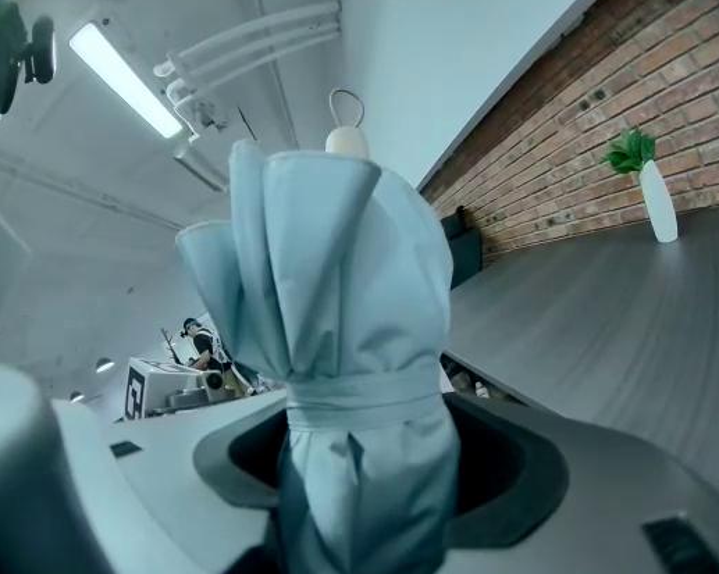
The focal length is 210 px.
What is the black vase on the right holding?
The vase is white; it holds green leaves.
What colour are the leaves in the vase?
The leaves are green.
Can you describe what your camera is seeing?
A folded umbrella with a strap around it is held up close in front of me, with a dark tabletop, a brick wall and a vase of green leaves to the right and a person in a cap in the background on the left.
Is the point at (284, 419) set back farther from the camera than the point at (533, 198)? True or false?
false
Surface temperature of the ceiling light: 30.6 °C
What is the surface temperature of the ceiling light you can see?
The ceiling light's surface temperature is 30.6 °C.
